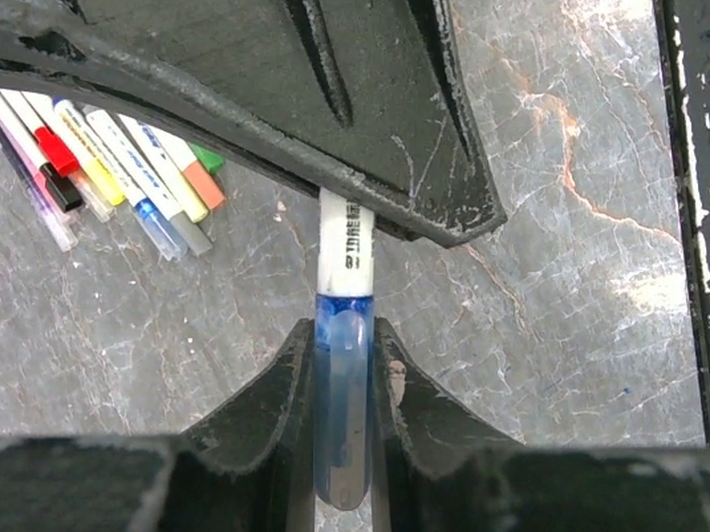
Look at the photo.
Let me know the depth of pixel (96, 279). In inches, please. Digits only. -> 15.4
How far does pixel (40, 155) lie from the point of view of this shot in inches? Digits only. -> 14.7
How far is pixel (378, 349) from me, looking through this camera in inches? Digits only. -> 4.6
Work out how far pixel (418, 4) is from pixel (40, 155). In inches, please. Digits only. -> 13.7
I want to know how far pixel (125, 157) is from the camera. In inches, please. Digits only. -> 14.1
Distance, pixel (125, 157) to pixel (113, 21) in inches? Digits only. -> 11.7
